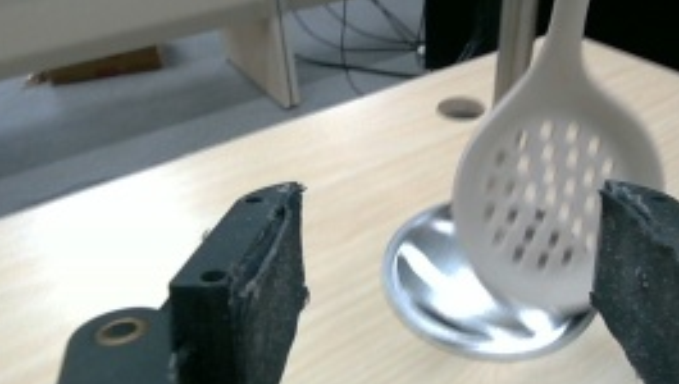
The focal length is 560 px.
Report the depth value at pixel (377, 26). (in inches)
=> roughly 83.2 in
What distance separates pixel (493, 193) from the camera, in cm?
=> roughly 25.3 cm
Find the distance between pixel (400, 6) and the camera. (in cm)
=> roughly 206.4 cm
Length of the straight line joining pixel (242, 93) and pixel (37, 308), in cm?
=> roughly 158.1 cm
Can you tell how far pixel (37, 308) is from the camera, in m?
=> roughly 0.387 m
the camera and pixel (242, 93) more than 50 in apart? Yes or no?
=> yes
